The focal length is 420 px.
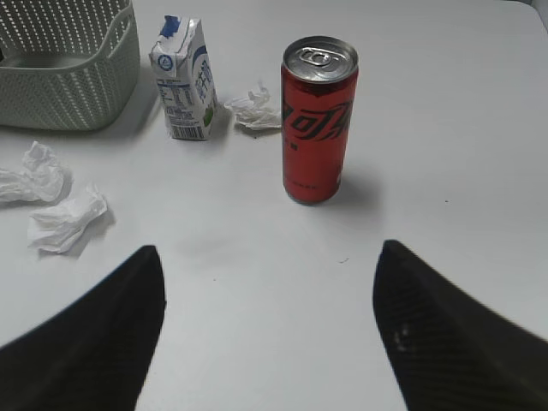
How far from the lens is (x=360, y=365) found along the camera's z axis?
0.31 m

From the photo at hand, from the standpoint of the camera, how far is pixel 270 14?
604mm

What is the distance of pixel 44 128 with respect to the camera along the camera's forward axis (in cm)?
45.5

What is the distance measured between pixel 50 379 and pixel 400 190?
0.38 m

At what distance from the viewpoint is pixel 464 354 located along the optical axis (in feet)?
0.24

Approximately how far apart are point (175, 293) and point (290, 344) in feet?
0.34

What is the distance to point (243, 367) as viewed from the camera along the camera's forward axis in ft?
1.01

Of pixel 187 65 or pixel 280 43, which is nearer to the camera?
pixel 187 65

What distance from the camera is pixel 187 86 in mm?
396

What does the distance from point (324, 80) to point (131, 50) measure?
273 mm

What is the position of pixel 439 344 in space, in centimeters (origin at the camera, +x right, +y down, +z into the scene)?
(3.2, 3.0, 8.3)

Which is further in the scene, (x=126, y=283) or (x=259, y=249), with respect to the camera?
(x=259, y=249)

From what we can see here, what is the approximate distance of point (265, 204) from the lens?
40.0 centimetres

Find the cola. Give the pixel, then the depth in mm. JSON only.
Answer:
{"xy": [319, 119], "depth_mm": 313}

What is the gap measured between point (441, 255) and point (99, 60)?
0.35 meters

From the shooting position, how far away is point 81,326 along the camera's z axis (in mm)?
78

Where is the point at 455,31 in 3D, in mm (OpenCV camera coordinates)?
(241, -212, 566)

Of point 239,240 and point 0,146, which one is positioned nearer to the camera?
point 239,240

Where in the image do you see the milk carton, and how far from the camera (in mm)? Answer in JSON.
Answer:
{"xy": [184, 80], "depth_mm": 391}
